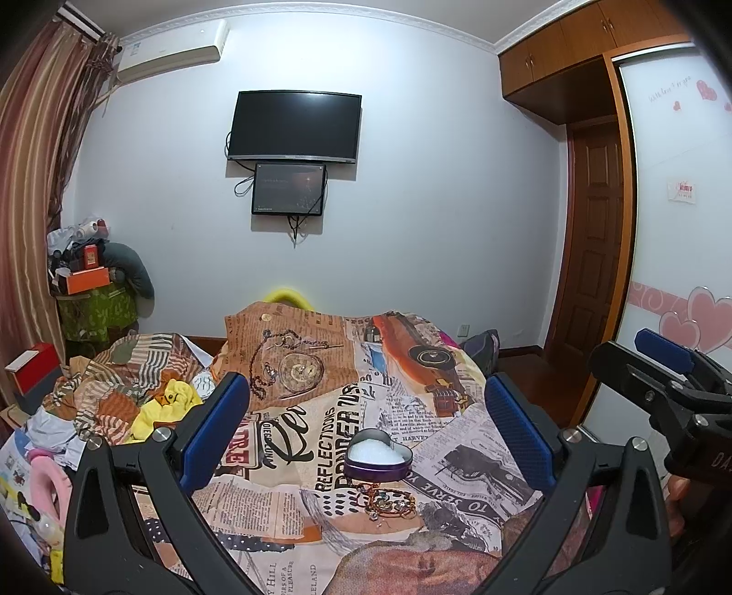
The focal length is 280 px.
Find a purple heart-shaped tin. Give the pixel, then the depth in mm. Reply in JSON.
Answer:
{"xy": [379, 461], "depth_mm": 357}

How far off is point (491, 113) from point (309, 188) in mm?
1411

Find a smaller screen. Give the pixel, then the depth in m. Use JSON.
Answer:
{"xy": [289, 189], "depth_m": 1.404}

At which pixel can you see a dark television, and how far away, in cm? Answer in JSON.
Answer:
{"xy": [295, 126], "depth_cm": 131.7}

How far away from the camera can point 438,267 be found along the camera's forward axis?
176.5 cm

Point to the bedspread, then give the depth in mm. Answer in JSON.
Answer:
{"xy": [435, 440], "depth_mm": 434}

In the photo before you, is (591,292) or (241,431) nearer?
(241,431)

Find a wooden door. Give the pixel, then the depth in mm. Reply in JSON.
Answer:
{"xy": [590, 238], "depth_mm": 1553}

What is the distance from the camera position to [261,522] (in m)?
0.235

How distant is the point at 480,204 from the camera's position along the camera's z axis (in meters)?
1.712

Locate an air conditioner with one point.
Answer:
[172, 51]

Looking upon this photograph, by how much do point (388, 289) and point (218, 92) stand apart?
1.680 metres

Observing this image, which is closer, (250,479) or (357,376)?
(250,479)

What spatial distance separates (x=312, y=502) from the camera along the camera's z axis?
10.99 inches

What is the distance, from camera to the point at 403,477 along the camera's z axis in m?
0.344

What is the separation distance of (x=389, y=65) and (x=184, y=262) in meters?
1.792

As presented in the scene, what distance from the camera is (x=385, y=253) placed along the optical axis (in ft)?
5.489

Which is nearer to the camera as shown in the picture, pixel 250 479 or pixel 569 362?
pixel 250 479

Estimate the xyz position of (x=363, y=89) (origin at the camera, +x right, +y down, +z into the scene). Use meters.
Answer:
(-0.018, -1.261, 1.383)

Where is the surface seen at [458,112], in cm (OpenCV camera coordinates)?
(61.9, -122.3, 152.4)

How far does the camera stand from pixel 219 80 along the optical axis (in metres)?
1.180

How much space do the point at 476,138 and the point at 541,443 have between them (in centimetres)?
201.3

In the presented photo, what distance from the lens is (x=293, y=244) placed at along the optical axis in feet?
5.099
